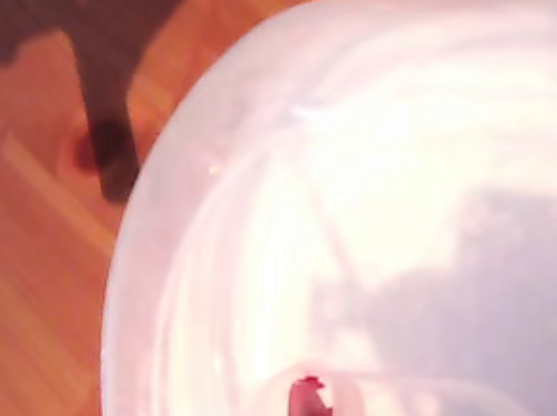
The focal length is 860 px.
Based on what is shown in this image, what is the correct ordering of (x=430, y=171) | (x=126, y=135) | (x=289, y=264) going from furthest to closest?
(x=126, y=135) → (x=289, y=264) → (x=430, y=171)

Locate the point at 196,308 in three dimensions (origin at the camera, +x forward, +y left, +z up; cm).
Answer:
(22.2, 2.1, -2.6)

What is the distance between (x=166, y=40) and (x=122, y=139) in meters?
0.035

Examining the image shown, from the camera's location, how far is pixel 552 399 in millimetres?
172

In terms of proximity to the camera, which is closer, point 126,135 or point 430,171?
point 430,171

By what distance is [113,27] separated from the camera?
285 mm

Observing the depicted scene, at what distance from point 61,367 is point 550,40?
0.208m

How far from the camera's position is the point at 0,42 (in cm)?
32.4

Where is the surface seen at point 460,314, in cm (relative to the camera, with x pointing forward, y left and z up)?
(18.4, -3.9, -2.3)

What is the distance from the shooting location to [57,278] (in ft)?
0.998

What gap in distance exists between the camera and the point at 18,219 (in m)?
0.319

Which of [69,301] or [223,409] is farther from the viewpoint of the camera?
[69,301]

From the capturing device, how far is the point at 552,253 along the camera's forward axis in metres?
0.171

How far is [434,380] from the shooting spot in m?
0.188

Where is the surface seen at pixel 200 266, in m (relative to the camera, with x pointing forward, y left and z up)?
(0.220, 0.020, -0.015)

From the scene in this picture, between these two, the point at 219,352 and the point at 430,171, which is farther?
the point at 219,352

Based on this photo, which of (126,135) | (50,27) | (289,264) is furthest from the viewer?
(50,27)

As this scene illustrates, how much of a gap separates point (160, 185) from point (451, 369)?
8.3cm

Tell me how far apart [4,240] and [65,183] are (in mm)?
42

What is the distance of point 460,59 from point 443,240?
38 millimetres

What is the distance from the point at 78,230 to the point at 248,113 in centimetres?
11.7

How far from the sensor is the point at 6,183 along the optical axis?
1.060 feet

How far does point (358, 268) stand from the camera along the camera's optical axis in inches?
7.78
